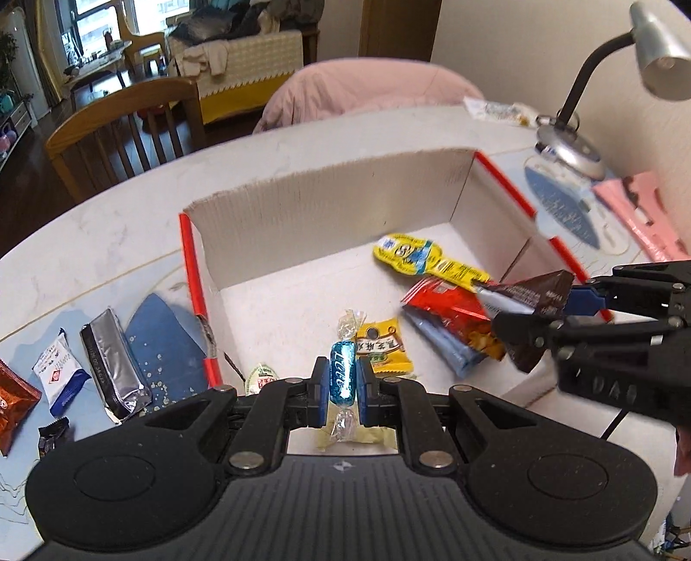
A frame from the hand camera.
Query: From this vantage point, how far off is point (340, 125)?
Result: approximately 48.1 centimetres
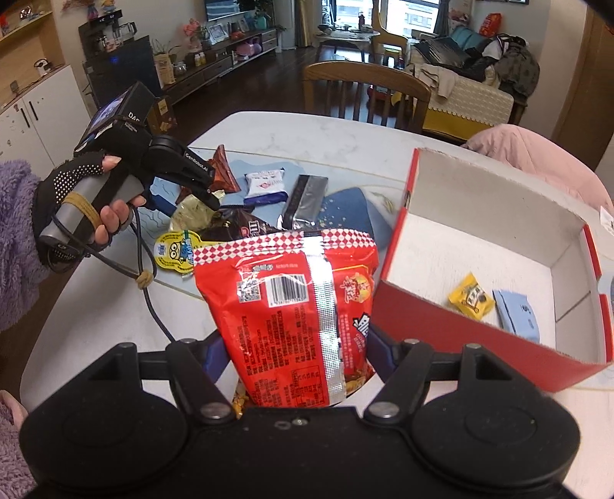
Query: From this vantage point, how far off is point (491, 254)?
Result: approximately 34.3 centimetres
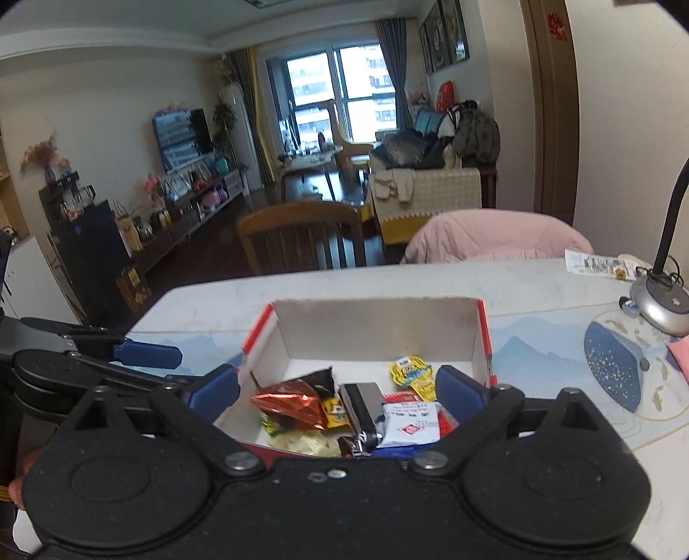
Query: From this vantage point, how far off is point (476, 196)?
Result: approximately 180.6 centimetres
